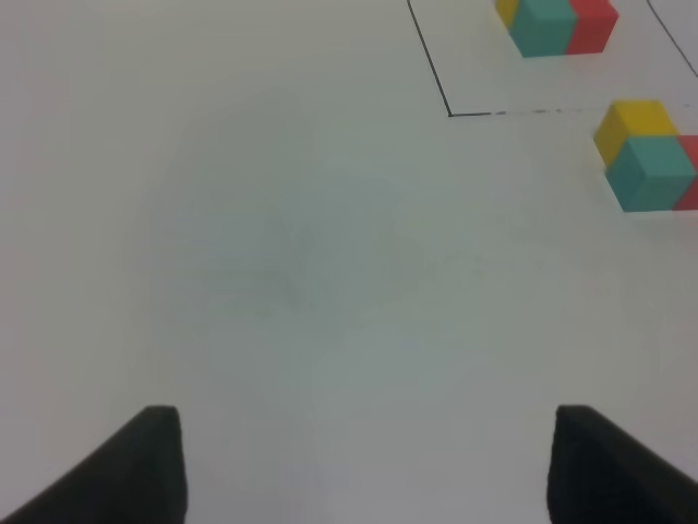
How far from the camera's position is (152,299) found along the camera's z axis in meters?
0.400

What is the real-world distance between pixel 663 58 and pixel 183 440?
1.737 feet

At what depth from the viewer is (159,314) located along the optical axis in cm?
39.4

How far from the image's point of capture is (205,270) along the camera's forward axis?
41.7 cm

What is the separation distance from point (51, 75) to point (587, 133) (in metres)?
0.421

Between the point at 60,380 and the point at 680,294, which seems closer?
the point at 60,380

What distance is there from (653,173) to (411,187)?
0.165m

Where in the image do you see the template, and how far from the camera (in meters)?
(551,24), 0.563 meters

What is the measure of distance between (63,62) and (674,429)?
1.648 ft

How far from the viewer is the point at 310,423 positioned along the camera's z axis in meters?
0.362

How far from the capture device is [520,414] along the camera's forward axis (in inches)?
14.84

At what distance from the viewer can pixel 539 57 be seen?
0.588 m

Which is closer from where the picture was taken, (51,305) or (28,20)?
(51,305)

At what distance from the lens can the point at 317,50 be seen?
565 millimetres

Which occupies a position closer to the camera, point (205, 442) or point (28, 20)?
point (205, 442)

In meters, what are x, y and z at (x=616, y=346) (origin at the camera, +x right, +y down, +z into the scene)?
(0.162, 0.049, 0.411)

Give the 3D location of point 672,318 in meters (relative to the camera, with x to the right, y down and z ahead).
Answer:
(0.204, 0.033, 0.429)

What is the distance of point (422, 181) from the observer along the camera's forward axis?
48.3 cm

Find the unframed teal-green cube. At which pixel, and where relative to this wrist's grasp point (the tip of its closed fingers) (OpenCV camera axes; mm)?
[653, 170], offset (202, -96, 335)
